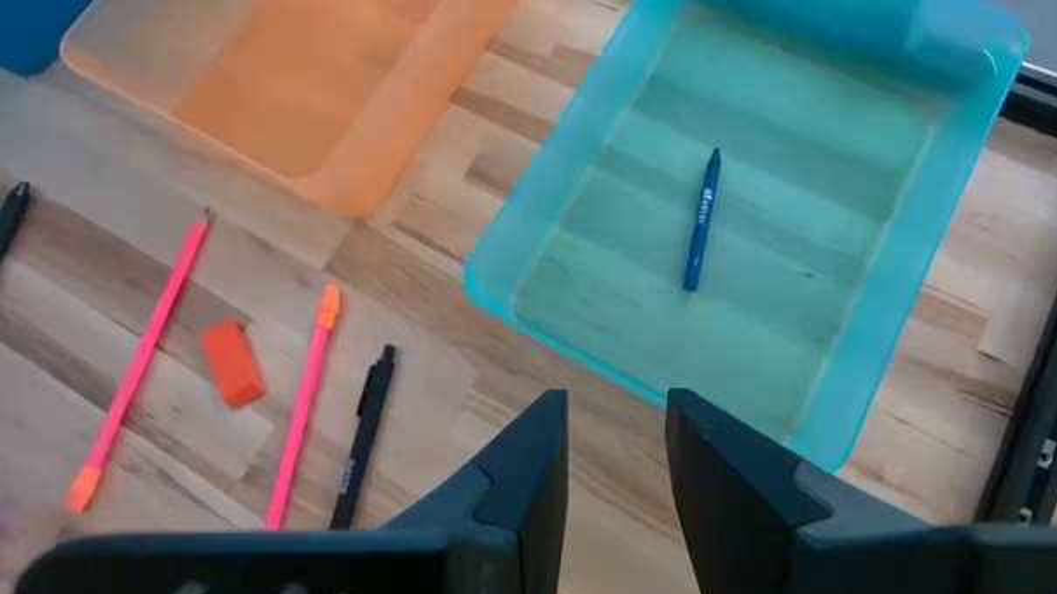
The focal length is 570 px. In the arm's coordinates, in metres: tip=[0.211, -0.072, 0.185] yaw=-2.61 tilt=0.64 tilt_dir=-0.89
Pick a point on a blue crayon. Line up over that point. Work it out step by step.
Blue crayon: pixel (704, 215)
Where the gripper would land: (633, 451)
Gap right in the picture ≈ 0.045 m
Gap up in the picture ≈ 0.132 m
Picture right, in the arm's axes = (cos(yaw), sin(yaw)) = (cos(-2.61), sin(-2.61)) = (-0.862, -0.507)
Picture up, in the arm's axes = (-sin(yaw), cos(yaw)) = (0.507, -0.862)
Move = gap right × picture right + gap up × picture up = 0.045 × (-0.862, -0.507) + 0.132 × (0.507, -0.862) = (0.028, -0.137) m
Target = tip + move = (0.211, -0.072) + (0.028, -0.137) = (0.239, -0.209) m
Length of the move = √(0.028² + (-0.137)²) = 0.140 m
Already lined up (within 0.02 m)? 0.140 ≥ 0.02, so no
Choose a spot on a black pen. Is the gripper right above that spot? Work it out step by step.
Black pen: pixel (371, 407)
Where the gripper would land: (633, 451)
Gap right in the picture ≈ -0.144 m
Gap up in the picture ≈ 0.023 m
Picture right, in the arm's axes = (cos(yaw), sin(yaw)) = (cos(-2.61), sin(-2.61)) = (-0.862, -0.507)
Picture up, in the arm's axes = (-sin(yaw), cos(yaw)) = (0.507, -0.862)
Move = gap right × picture right + gap up × picture up = -0.144 × (-0.862, -0.507) + 0.023 × (0.507, -0.862) = (0.136, 0.053) m
Target = tip + move = (0.211, -0.072) + (0.136, 0.053) = (0.347, -0.019) m
Length of the move = √(0.136² + 0.053²) = 0.146 m
Lined up (within 0.02 m)? 0.146 ≥ 0.02, so no
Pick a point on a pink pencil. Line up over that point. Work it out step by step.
Pink pencil: pixel (88, 481)
Where the gripper would land: (633, 451)
Gap right in the picture ≈ -0.302 m
Gap up in the picture ≈ -0.017 m
Picture right, in the arm's axes = (cos(yaw), sin(yaw)) = (cos(-2.61), sin(-2.61)) = (-0.862, -0.507)
Picture up, in the arm's axes = (-sin(yaw), cos(yaw)) = (0.507, -0.862)
Move = gap right × picture right + gap up × picture up = -0.302 × (-0.862, -0.507) + (-0.017) × (0.507, -0.862) = (0.252, 0.168) m
Target = tip + move = (0.211, -0.072) + (0.252, 0.168) = (0.463, 0.096) m
Length of the move = √(0.252² + 0.168²) = 0.303 m
Already lined up (within 0.02 m)? 0.303 ≥ 0.02, so no
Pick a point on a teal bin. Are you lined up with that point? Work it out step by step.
Teal bin: pixel (841, 93)
Where the gripper would land: (633, 451)
Gap right in the picture ≈ 0.134 m
Gap up in the picture ≈ 0.216 m
Picture right, in the arm's axes = (cos(yaw), sin(yaw)) = (cos(-2.61), sin(-2.61)) = (-0.862, -0.507)
Picture up, in the arm's axes = (-sin(yaw), cos(yaw)) = (0.507, -0.862)
Move = gap right × picture right + gap up × picture up = 0.134 × (-0.862, -0.507) + 0.216 × (0.507, -0.862) = (-0.006, -0.254) m
Target = tip + move = (0.211, -0.072) + (-0.006, -0.254) = (0.205, -0.326) m
Length of the move = √((-0.006)² + (-0.254)²) = 0.254 m
Lined up (within 0.02 m)? 0.254 ≥ 0.02, so no
